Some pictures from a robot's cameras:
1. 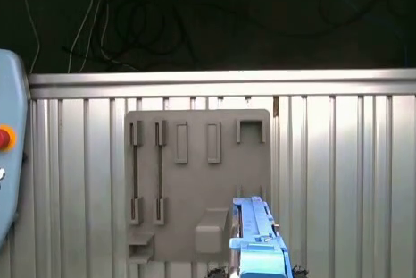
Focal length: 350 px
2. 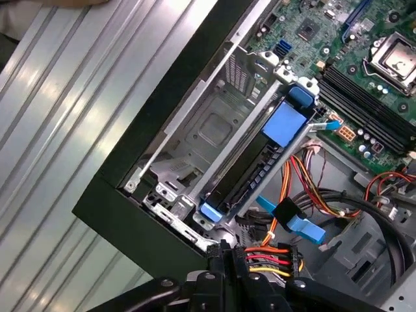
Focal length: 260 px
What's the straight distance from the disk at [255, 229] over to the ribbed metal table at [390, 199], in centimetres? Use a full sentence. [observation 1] The distance separating the disk at [255, 229] and the ribbed metal table at [390, 199] is roughly 39 centimetres.
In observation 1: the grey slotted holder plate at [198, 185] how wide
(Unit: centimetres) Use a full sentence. For the grey slotted holder plate at [198, 185], the width is 20 centimetres.
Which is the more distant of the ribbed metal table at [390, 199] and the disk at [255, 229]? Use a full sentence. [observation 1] Ranking the ribbed metal table at [390, 199] and the disk at [255, 229] by depth, the farther comes out as the ribbed metal table.
